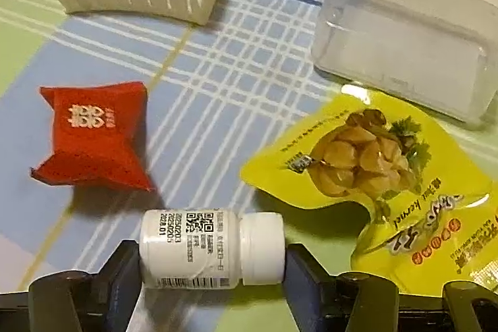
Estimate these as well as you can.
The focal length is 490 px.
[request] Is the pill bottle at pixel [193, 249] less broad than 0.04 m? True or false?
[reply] True
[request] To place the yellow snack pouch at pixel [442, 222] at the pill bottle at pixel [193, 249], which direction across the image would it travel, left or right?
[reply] left
